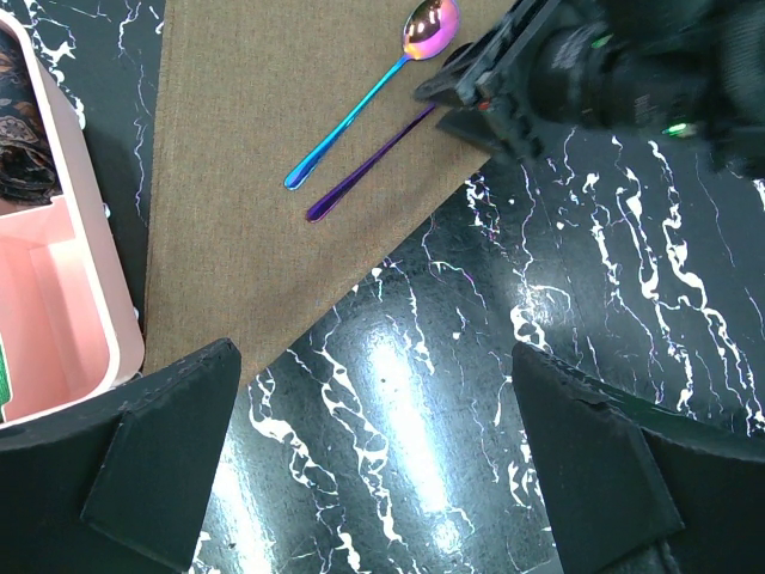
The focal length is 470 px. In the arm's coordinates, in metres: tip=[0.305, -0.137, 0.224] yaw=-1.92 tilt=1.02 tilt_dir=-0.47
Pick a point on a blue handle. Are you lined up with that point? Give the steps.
Blue handle: at (306, 166)
Where the gripper would land if lowered straight down: (326, 355)
Offset right in the picture ≈ -0.020 m
Offset up in the picture ≈ 0.147 m
Picture right, in the arm's axes = (cos(yaw), sin(yaw)) = (cos(-1.92), sin(-1.92)) = (-0.342, -0.940)
Picture up, in the arm's axes = (-sin(yaw), cos(yaw)) = (0.940, -0.342)
Move = offset right × picture right + offset up × picture up = -0.020 × (-0.342, -0.940) + 0.147 × (0.940, -0.342) = (0.145, -0.031) m
Target = tip + move = (0.305, -0.137) + (0.145, -0.031) = (0.450, -0.168) m
Length of the move = √(0.145² + (-0.031)²) = 0.148 m
Lined up (within 0.02 m)? 0.148 ≥ 0.02, so no
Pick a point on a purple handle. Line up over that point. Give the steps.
Purple handle: at (330, 200)
Where the gripper would land if lowered straight down: (326, 355)
Offset right in the picture ≈ 0.000 m
Offset up in the picture ≈ 0.121 m
Picture right, in the arm's axes = (cos(yaw), sin(yaw)) = (cos(-1.92), sin(-1.92)) = (-0.342, -0.940)
Picture up, in the arm's axes = (-sin(yaw), cos(yaw)) = (0.940, -0.342)
Move = offset right × picture right + offset up × picture up = 0.000 × (-0.342, -0.940) + 0.121 × (0.940, -0.342) = (0.114, -0.041) m
Target = tip + move = (0.305, -0.137) + (0.114, -0.041) = (0.419, -0.178) m
Length of the move = √(0.114² + (-0.041)²) = 0.121 m
Lined up already (within 0.02 m)? 0.121 ≥ 0.02, so no
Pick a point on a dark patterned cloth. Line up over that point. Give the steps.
Dark patterned cloth: at (28, 170)
Where the gripper would land if lowered straight down: (326, 355)
Offset right in the picture ≈ -0.197 m
Offset up in the picture ≈ 0.115 m
Picture right, in the arm's axes = (cos(yaw), sin(yaw)) = (cos(-1.92), sin(-1.92)) = (-0.342, -0.940)
Picture up, in the arm's axes = (-sin(yaw), cos(yaw)) = (0.940, -0.342)
Move = offset right × picture right + offset up × picture up = -0.197 × (-0.342, -0.940) + 0.115 × (0.940, -0.342) = (0.175, 0.146) m
Target = tip + move = (0.305, -0.137) + (0.175, 0.146) = (0.480, 0.009) m
Length of the move = √(0.175² + 0.146²) = 0.228 m
Lined up already (within 0.02 m)? 0.228 ≥ 0.02, so no
